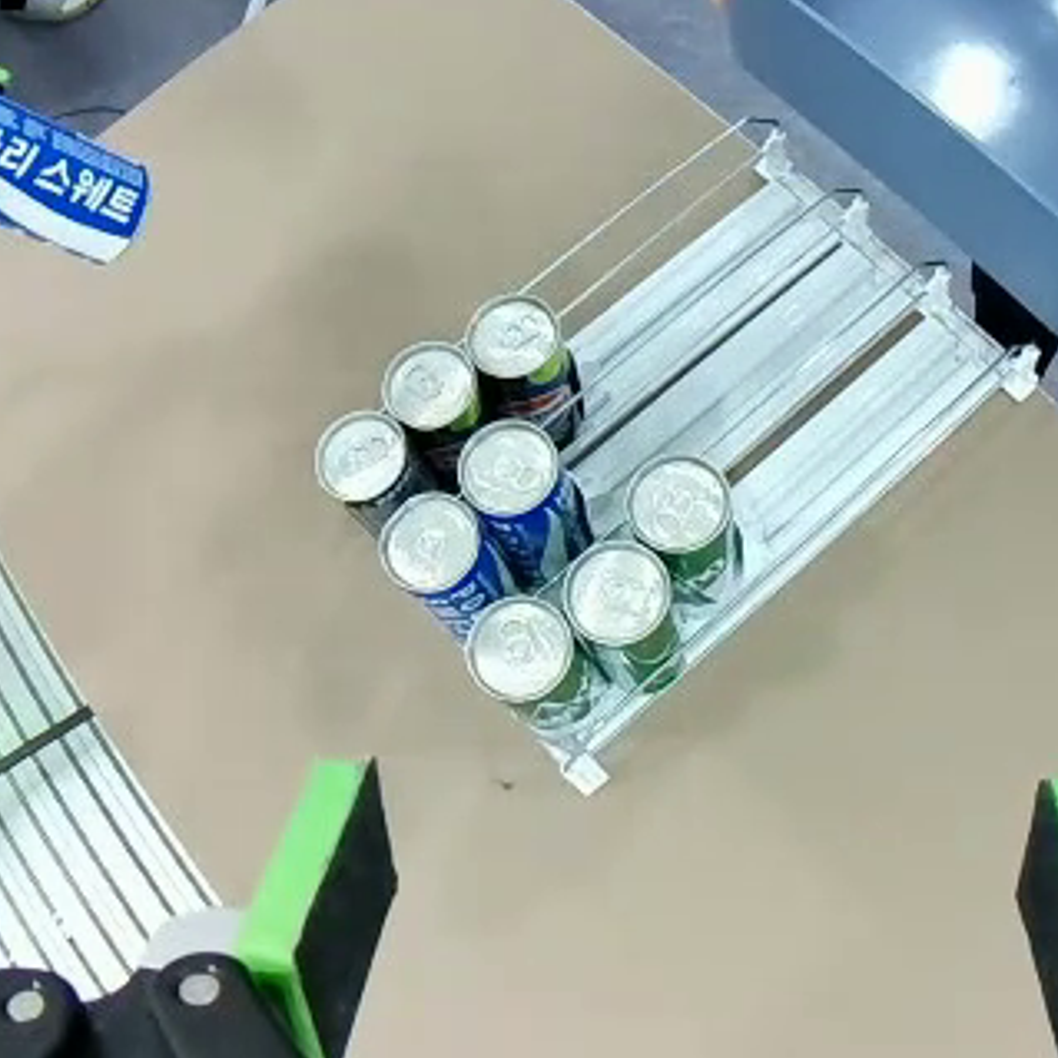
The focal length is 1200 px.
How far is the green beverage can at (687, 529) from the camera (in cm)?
58.2
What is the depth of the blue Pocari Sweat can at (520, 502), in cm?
59.4
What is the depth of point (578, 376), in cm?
68.5
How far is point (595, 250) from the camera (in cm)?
80.0
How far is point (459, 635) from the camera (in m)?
0.660
